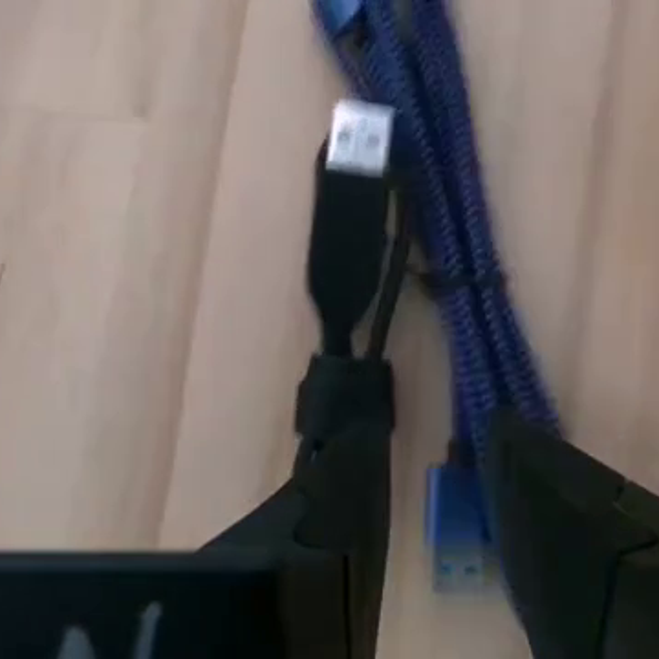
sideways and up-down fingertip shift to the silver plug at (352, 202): left by 18 mm, up by 39 mm
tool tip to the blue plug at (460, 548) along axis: 8 mm
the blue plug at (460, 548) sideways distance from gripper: right by 6 mm
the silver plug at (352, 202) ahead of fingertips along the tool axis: 29 mm
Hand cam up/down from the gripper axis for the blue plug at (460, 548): down
